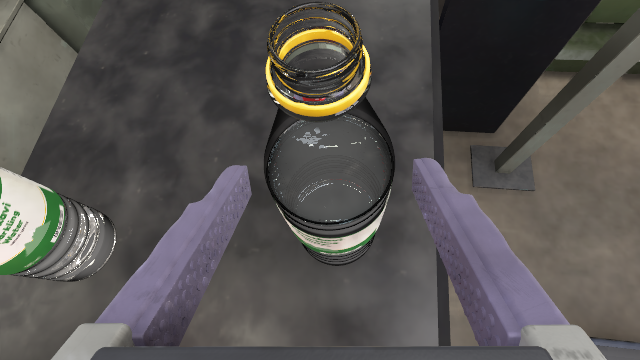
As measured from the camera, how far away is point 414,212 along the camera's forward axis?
0.287 metres

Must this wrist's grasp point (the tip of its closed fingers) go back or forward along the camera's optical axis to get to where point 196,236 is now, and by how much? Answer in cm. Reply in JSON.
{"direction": "back", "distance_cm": 5.5}

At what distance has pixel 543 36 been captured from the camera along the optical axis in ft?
3.290

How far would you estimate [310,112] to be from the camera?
0.097 meters

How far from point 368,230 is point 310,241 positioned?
1.32 inches

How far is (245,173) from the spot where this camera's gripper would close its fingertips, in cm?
4.1

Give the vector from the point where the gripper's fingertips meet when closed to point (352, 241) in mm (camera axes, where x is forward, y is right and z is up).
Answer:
(19, 13, -36)

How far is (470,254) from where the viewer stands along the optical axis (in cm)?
9.6

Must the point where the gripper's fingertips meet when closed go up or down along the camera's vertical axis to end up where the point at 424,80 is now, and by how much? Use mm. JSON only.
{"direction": "up", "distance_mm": 98}

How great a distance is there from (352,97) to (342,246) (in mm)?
115

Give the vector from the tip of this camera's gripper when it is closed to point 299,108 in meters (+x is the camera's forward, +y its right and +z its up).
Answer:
(-0.072, -0.011, 0.019)

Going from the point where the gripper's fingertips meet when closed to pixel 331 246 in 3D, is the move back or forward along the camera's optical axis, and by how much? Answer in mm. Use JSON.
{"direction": "forward", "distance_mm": 23}

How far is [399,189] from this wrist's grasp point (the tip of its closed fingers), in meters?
0.144

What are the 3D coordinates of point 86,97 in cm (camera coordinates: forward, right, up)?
(36.2, -25.1, 8.9)

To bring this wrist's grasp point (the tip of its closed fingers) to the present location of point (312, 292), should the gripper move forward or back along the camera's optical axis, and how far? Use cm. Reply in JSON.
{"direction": "forward", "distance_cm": 10.0}

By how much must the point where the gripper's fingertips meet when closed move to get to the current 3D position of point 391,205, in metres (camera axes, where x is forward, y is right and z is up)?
(0.123, 0.057, -0.023)

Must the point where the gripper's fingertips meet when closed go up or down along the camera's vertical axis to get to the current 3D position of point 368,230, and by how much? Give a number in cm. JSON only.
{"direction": "down", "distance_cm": 2.9}

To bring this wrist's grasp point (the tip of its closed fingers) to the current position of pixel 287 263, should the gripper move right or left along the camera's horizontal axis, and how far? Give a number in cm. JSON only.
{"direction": "left", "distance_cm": 3.2}

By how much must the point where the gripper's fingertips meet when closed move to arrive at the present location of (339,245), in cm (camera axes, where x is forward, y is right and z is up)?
(2.1, 0.6, -3.8)
